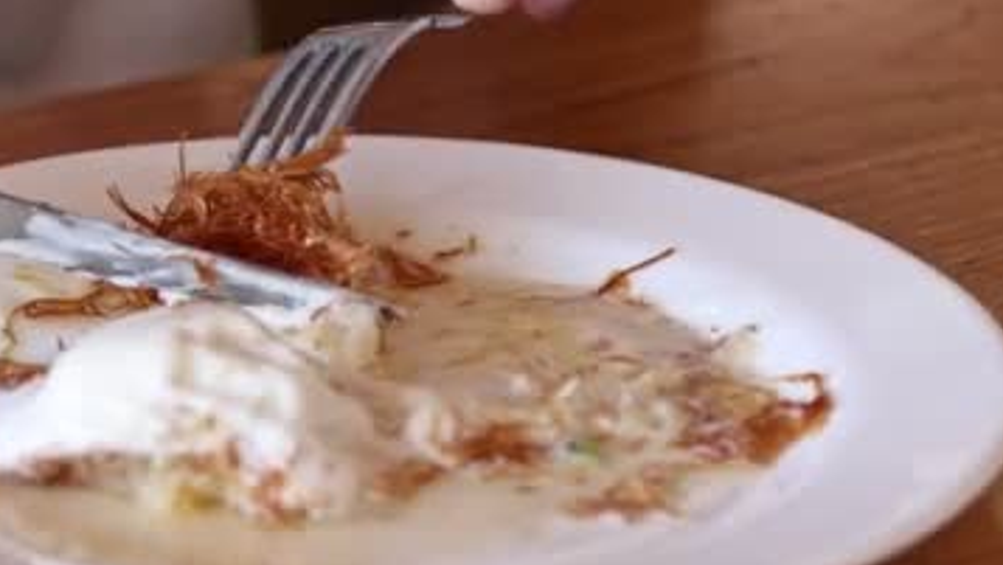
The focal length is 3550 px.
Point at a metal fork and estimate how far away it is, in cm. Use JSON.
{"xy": [324, 85], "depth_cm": 80.7}
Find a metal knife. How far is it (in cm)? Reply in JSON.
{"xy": [7, 223], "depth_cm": 71.0}
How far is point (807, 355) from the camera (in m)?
0.711
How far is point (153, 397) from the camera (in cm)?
65.3
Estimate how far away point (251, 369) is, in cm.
65.5
